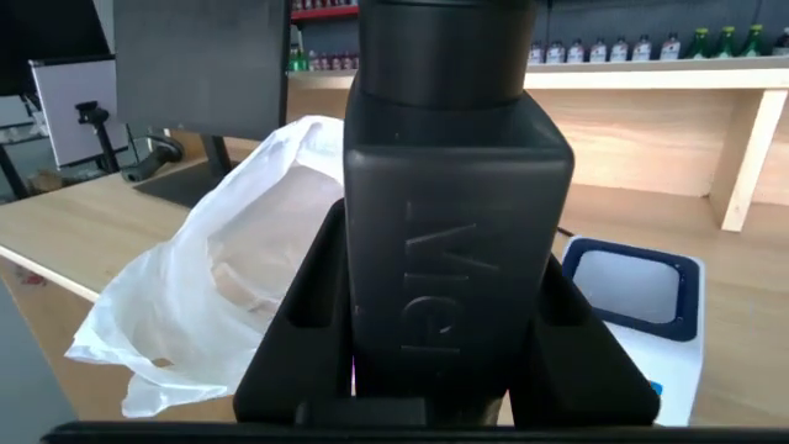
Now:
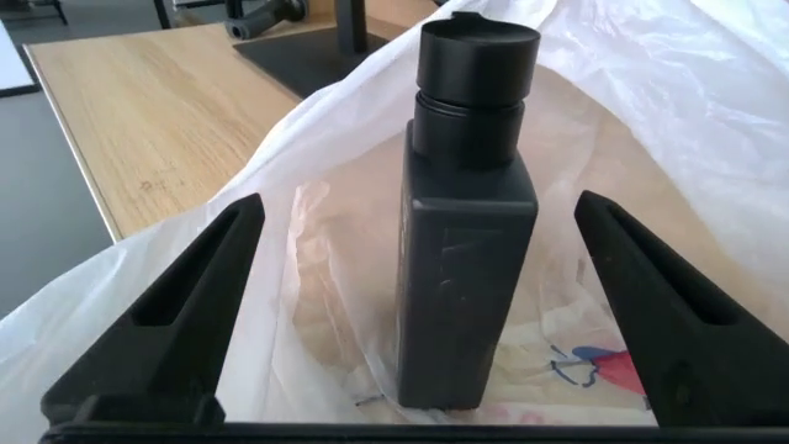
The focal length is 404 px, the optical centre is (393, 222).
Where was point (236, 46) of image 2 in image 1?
[135, 187]
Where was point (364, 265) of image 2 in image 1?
[243, 269]
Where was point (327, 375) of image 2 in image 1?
[231, 301]
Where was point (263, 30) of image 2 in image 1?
[152, 172]
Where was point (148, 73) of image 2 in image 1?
[72, 217]
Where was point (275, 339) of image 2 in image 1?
[205, 290]
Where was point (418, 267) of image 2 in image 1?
moved
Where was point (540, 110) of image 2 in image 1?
[315, 181]
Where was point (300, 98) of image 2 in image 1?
[192, 208]
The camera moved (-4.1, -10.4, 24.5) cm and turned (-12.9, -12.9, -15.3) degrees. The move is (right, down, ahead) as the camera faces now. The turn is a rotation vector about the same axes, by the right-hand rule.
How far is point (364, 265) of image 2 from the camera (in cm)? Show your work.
Match in image 1: (243, 269)
Lens distortion: small
Corrected for the turn = (243, 269) rotated by (12.9, 12.9, 15.3) degrees = (344, 151)
Parallax in y = 151 - 265 = -114 px
Pixels from centre = 151 - 222 = -71 px
Depth = (focal length * move down - pixels from centre * move ahead) / parallax = (404 * (-10.4) - (-71) * 24.5) / (-114) = (-4201.6 - (-1739.5)) / (-114) = -2462.1 / (-114) = 21.6 cm
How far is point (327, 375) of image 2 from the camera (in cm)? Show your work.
Match in image 1: (231, 301)
Lens distortion: small
Corrected for the turn = (231, 301) rotated by (12.9, 12.9, 15.3) degrees = (327, 177)
Parallax in y = 177 - 375 = -198 px
Pixels from centre = 177 - 222 = -45 px
Depth = (focal length * move down - pixels from centre * move ahead) / parallax = (404 * (-10.4) - (-45) * 24.5) / (-198) = (-4201.6 - (-1102.5)) / (-198) = -3099.1 / (-198) = 15.7 cm
